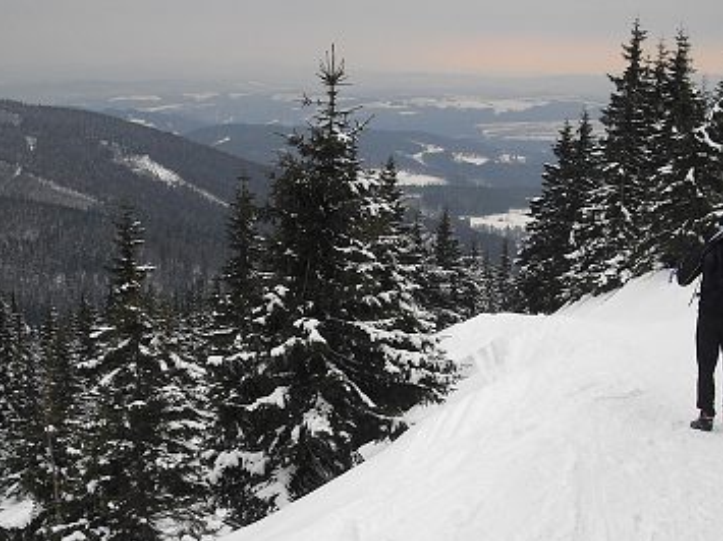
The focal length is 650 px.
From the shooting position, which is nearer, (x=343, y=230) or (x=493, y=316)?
(x=343, y=230)

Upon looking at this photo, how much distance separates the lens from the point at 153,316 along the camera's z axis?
16924mm

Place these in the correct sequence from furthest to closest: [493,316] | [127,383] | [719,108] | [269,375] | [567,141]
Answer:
[567,141] → [719,108] → [493,316] → [127,383] → [269,375]

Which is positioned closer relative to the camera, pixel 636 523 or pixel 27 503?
pixel 636 523

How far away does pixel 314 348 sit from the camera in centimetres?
1293

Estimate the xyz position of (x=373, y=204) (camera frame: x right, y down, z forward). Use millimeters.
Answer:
(284, -1436, 14346)

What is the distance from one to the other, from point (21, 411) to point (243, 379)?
4746 centimetres

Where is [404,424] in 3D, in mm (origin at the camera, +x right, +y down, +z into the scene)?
(911, 3243, 13655)

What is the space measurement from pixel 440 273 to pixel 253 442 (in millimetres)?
31442

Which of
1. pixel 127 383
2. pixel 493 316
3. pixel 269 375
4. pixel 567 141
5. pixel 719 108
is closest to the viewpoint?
pixel 269 375

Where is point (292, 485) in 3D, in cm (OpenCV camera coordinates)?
(-134, 422, 1282)

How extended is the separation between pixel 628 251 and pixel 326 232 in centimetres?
2718

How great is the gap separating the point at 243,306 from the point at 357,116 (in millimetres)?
5136

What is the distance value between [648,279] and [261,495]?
83.7 ft

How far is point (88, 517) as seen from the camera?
14739 mm

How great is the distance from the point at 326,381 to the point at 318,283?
2.01 m

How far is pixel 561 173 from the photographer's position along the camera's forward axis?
45.2 metres

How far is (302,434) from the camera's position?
1260 centimetres

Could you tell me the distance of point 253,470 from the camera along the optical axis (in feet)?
43.4

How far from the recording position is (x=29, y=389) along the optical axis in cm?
5653

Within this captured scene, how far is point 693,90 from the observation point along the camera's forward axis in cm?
3813

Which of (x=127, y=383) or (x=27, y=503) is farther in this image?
(x=27, y=503)

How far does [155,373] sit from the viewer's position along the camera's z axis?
16.1 metres
